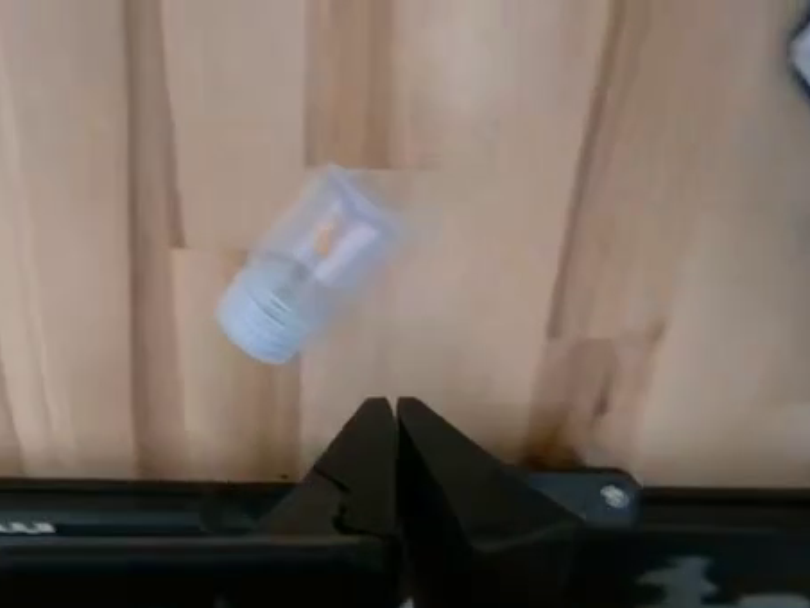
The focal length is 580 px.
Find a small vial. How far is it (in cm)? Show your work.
Pixel: (325, 244)
Edges: (242, 346), (368, 195)
Size in pixels = sqrt((368 - 242)**2 + (346 - 195)**2) = 197 px
Real size ~ 7.2 cm
Depth = focal length * real size / size in pixels = 580 * 7.2 / 197 = 21.2 cm
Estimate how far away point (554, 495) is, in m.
0.22
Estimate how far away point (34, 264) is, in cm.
20.6
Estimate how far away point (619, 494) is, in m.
0.22
